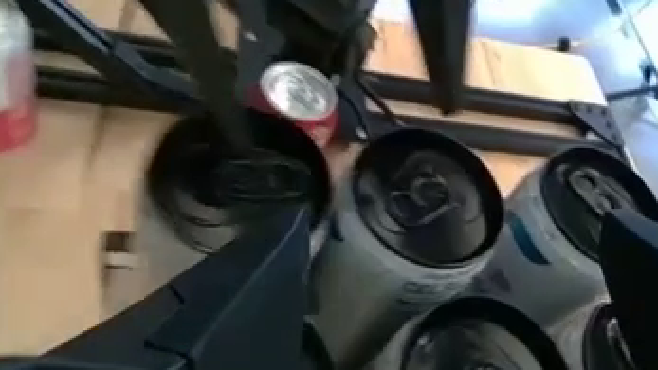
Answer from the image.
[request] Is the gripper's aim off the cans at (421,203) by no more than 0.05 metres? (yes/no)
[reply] Yes
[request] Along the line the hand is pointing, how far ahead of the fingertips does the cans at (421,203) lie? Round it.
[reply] 3 inches
